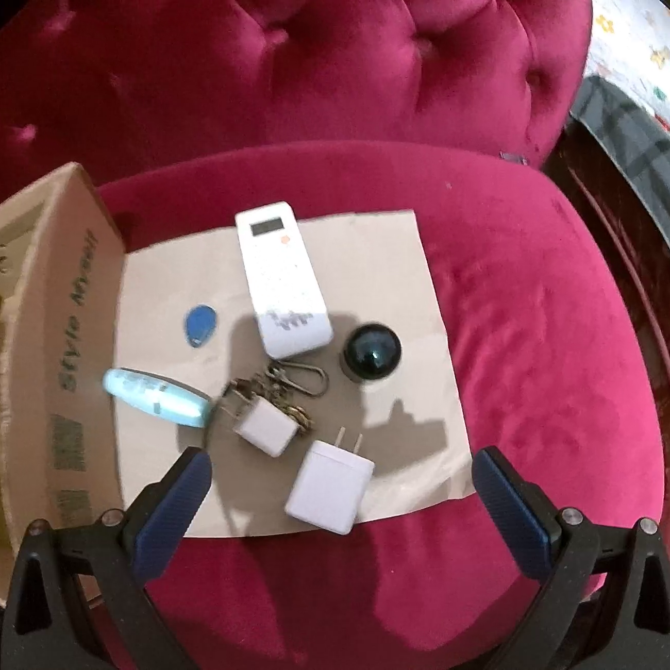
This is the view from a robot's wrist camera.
Listing them right to left as the camera sees them, which should I name first, the clip or the pale blue tube?
=> the clip
If a printed copy of the photo were rotated by 180 degrees twice, where would the blue fob be, left or right?
=> left
If x increases rightward in the image, is the image x of the pale blue tube minus the image x of the clip negative or positive?
=> negative
If you crop this photo a little at a time from the bottom edge, which of the pale blue tube or the white remote gets cut off first?
=> the pale blue tube
